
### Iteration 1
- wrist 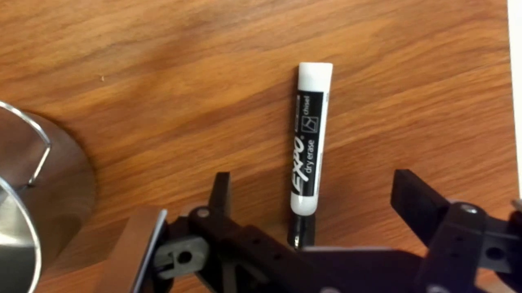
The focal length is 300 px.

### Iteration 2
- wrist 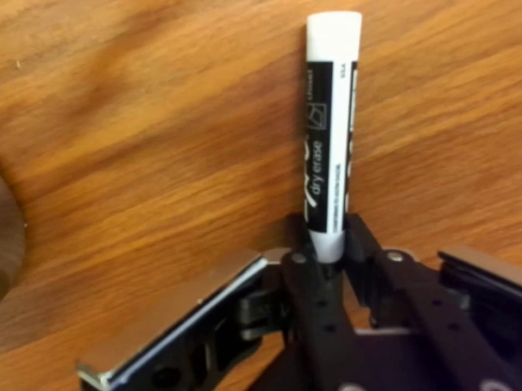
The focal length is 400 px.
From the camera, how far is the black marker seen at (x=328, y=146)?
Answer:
14.0 cm from the camera.
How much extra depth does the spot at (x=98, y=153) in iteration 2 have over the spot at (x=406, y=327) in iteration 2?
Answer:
By about 6.4 cm.
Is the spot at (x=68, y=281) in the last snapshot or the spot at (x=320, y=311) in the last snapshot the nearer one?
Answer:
Going with the spot at (x=320, y=311) in the last snapshot.
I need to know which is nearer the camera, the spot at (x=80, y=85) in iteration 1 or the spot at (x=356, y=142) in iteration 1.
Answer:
The spot at (x=80, y=85) in iteration 1 is the nearer one.
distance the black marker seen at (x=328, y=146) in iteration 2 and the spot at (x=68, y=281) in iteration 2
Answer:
I get 12.8 cm.
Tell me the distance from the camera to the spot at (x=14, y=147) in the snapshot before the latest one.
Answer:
I'd estimate 12.9 cm.
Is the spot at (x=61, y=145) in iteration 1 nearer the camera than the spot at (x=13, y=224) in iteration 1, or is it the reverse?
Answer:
The spot at (x=61, y=145) in iteration 1 is closest.
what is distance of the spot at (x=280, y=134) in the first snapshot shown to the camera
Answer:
Estimated at 18.6 cm.
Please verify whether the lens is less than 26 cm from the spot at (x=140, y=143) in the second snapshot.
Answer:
Yes
